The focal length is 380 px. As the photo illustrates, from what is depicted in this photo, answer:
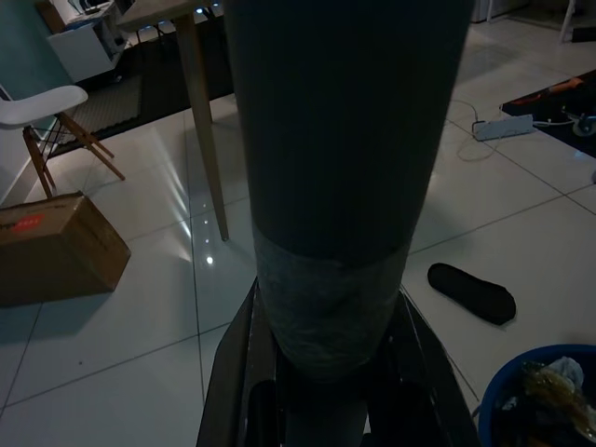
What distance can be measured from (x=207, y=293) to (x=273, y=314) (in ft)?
3.647

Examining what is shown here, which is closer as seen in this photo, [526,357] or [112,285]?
[526,357]

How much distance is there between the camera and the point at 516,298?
0.888 metres

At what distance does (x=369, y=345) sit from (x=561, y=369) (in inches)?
22.47

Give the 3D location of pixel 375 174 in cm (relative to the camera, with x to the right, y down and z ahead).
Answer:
(1.1, -0.7, 5.7)

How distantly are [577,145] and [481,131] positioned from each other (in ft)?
0.984

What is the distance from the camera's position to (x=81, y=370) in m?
1.027

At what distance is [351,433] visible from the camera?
0.085m

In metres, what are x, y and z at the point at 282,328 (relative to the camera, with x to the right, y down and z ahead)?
(-0.003, 0.018, 0.064)

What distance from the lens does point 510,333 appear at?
830 millimetres

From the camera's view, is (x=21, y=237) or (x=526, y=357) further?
(x=21, y=237)

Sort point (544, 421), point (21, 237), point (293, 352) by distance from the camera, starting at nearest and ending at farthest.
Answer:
point (293, 352) → point (544, 421) → point (21, 237)

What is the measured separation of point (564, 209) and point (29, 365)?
5.208ft

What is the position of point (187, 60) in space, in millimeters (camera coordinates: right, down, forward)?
(-299, -430, 1004)

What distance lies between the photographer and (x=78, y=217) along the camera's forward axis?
3.752 feet

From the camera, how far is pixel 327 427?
8.0 cm

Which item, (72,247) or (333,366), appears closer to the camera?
(333,366)

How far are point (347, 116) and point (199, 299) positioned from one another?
1130 mm

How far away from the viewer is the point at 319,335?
6.1 cm

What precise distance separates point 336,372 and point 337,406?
0.043 feet

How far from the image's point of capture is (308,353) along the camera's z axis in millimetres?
64

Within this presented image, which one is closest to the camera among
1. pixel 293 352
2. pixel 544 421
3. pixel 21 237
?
pixel 293 352

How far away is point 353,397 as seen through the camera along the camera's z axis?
0.076 meters
